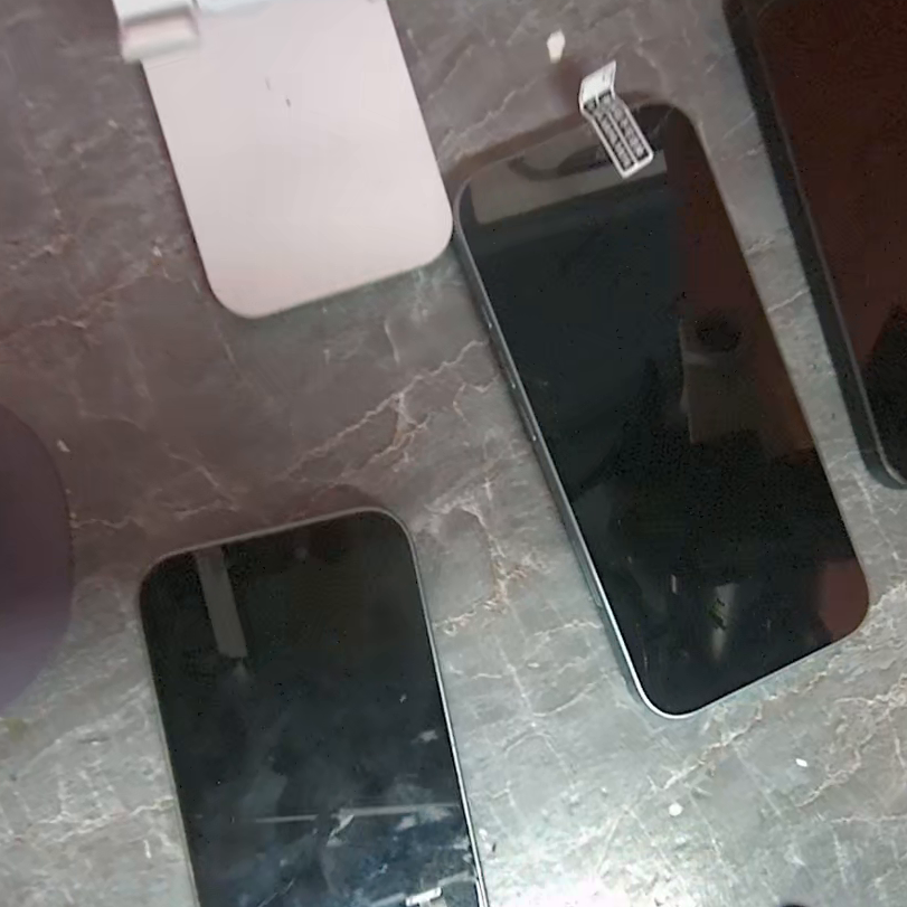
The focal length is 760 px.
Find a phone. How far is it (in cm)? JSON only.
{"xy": [336, 861], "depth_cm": 19.2}
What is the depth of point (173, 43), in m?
0.15
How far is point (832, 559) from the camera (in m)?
0.20
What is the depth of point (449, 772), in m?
0.20
